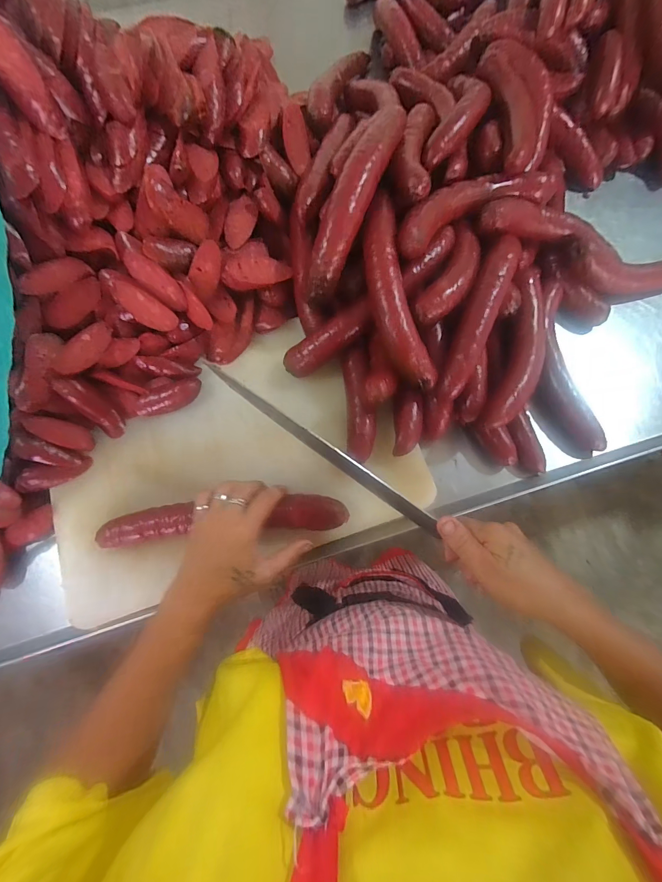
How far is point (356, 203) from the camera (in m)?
0.383
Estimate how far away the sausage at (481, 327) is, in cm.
40.9
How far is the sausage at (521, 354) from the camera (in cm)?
45.3
